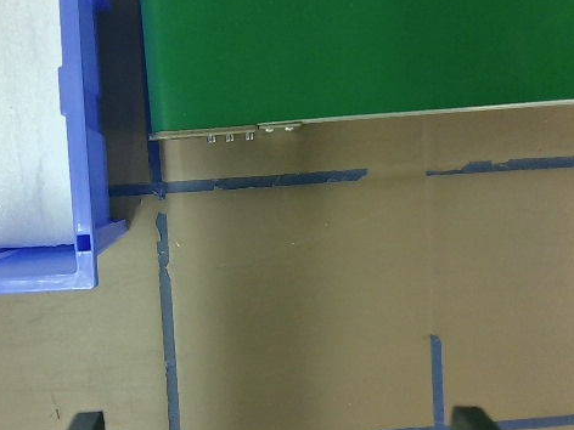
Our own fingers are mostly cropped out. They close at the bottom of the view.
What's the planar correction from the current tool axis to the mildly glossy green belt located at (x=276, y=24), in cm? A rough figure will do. It's 2 cm to the right and 17 cm up.
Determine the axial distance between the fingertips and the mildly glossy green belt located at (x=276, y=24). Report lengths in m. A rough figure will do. Approximately 0.27 m.
